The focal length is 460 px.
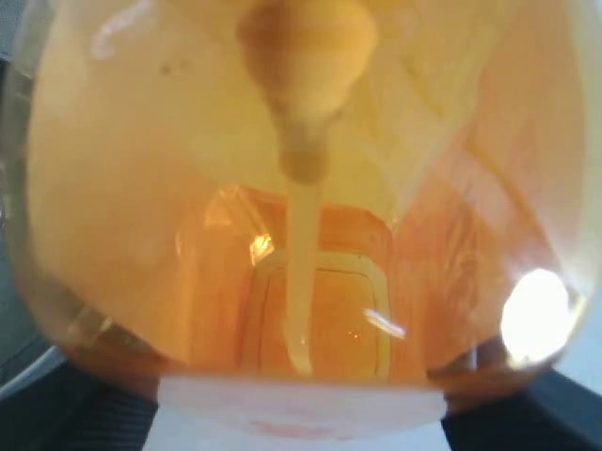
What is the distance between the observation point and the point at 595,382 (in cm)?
31.7

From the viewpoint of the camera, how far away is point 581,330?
0.327m

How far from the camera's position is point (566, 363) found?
0.311 m

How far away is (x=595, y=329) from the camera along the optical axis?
334 millimetres
